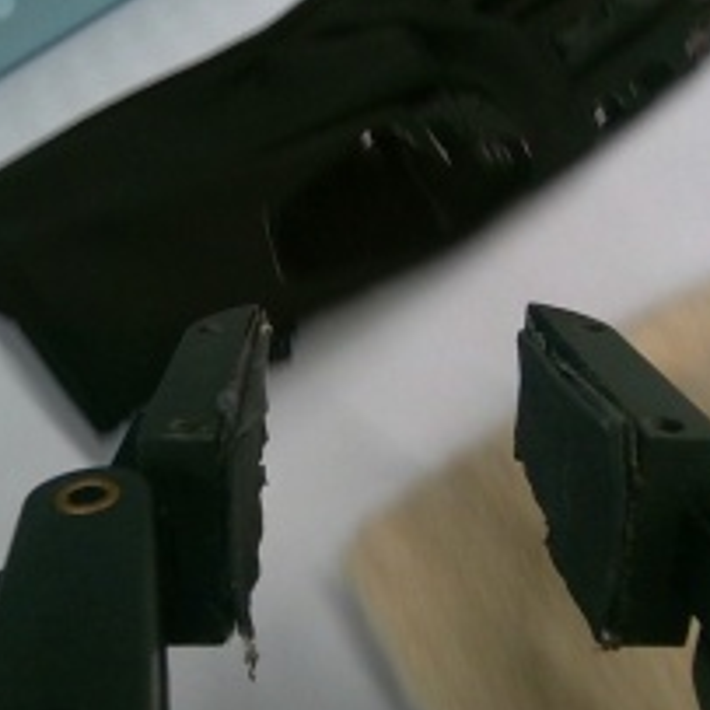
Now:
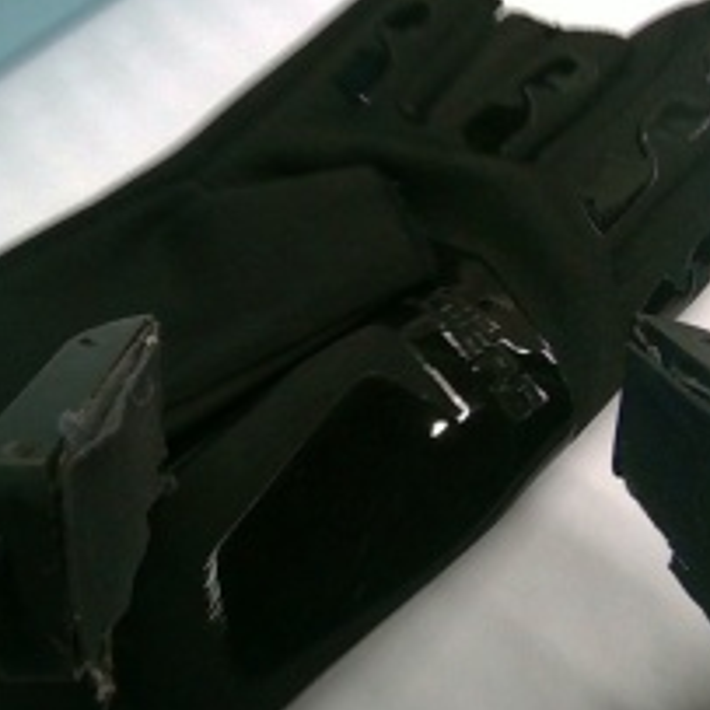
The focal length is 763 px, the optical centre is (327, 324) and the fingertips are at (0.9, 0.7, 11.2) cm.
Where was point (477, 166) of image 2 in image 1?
[481, 24]
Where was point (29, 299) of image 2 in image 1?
[164, 110]
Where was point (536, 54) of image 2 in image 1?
out of view
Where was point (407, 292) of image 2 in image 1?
[419, 91]
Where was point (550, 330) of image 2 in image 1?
[523, 123]
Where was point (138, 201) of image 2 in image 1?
[241, 56]
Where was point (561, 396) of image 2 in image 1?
[524, 164]
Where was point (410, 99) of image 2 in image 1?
out of view
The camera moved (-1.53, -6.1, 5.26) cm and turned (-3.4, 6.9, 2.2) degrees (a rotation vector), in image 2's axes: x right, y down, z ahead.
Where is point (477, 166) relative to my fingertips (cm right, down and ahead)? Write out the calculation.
Match in image 1: (481, 24)
Lens distortion: small
Without the rotation = (481, 24) rotated by (3.4, -6.9, -2.2) degrees = (377, -28)
Shift in y = -28 - 166 = -194 px
Pixels from centre = -28 - 324 = -352 px
Depth = (focal length * move down - pixels from centre * move ahead) / shift = (763 * (-6.1) - (-352) * 5.26) / (-194) = (-4654.3 - (-1851.52)) / (-194) = -2802.78 / (-194) = 14.4 cm
Right of the camera = (x - centre x) * depth / focal length = (477 - 327) * 14.4 / 763 = 2.8 cm
Down from the camera = (y - centre y) * depth / focal length = (166 - 324) * 14.4 / 763 = -3.0 cm
Offset = (right, down, depth) - fingertips = (2.8, -3.0, 14.4) - (0.9, 0.7, 11.2) = (1.9, -3.7, 3.2) cm
Between the fingers? no
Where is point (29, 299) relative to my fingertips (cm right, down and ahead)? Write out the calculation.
Match in image 1: (164, 110)
Lens distortion: small
Without the rotation = (164, 110) rotated by (3.4, -6.9, -2.2) degrees = (51, 60)
Shift in y = 60 - 299 = -239 px
Pixels from centre = 60 - 324 = -264 px
Depth = (focal length * move down - pixels from centre * move ahead) / shift = (763 * (-6.1) - (-264) * 5.26) / (-239) = (-4654.3 - (-1388.64)) / (-239) = -3265.66 / (-239) = 13.7 cm
Right of the camera = (x - centre x) * depth / focal length = (29 - 327) * 13.7 / 763 = -5.4 cm
Down from the camera = (y - centre y) * depth / focal length = (299 - 324) * 13.7 / 763 = -0.4 cm
Offset = (right, down, depth) - fingertips = (-5.4, -0.4, 13.7) - (0.9, 0.7, 11.2) = (-6.3, -1.1, 2.5) cm
Between the fingers? no
